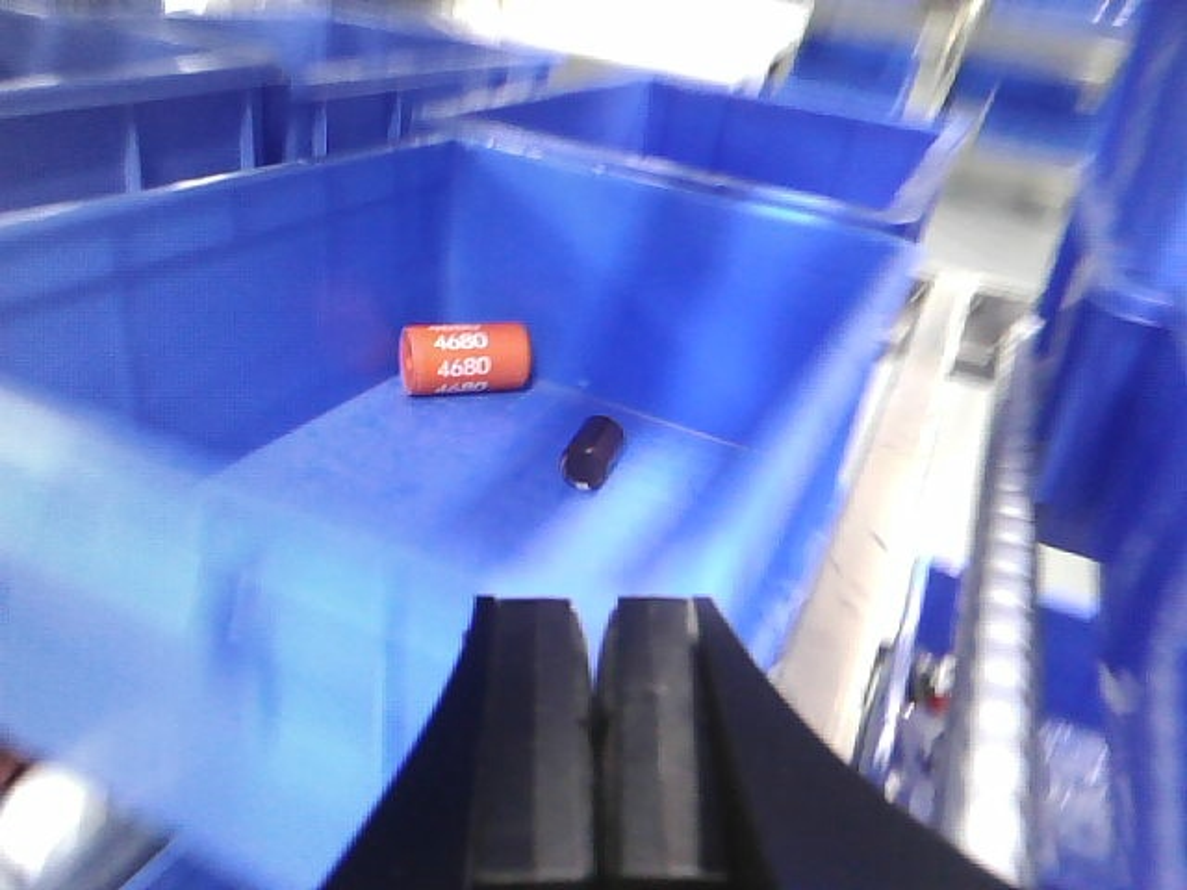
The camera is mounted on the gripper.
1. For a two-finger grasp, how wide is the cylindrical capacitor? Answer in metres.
0.030 m.
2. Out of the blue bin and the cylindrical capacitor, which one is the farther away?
The cylindrical capacitor.
